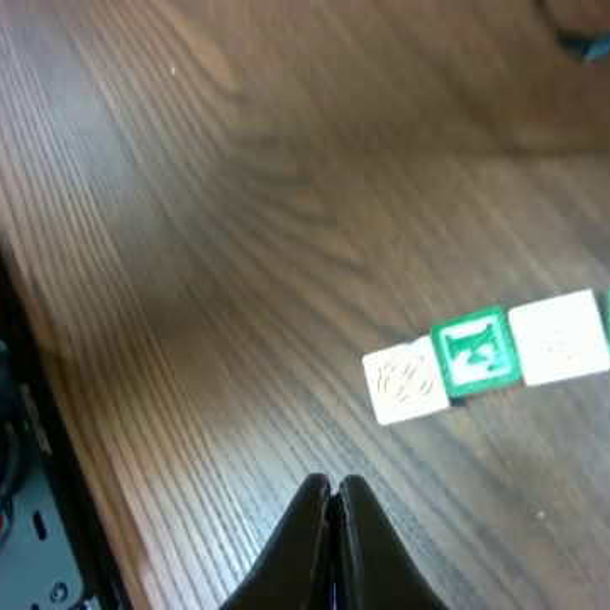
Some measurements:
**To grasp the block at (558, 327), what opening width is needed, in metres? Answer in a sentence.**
The width of the block at (558, 327) is 0.030 m.

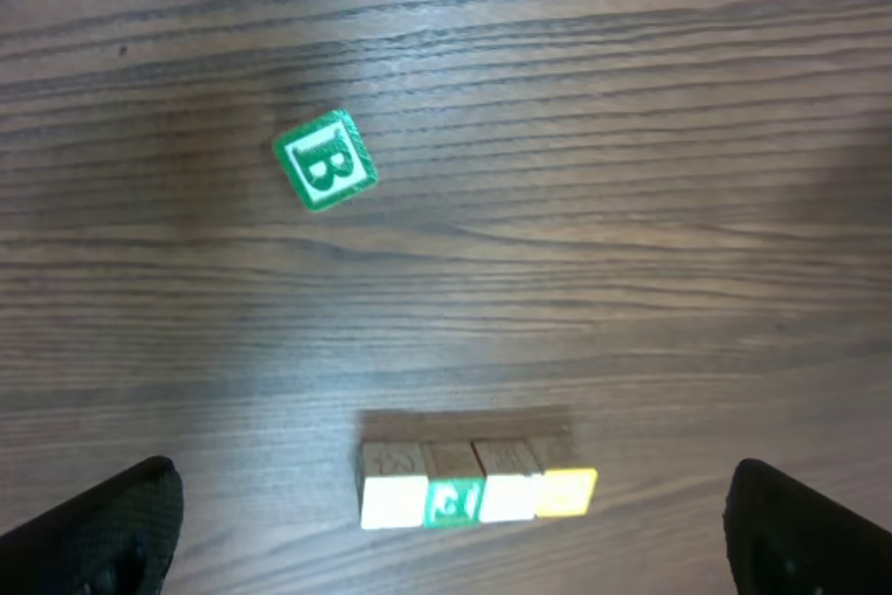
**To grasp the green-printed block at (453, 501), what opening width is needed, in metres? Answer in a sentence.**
The width of the green-printed block at (453, 501) is 0.028 m.

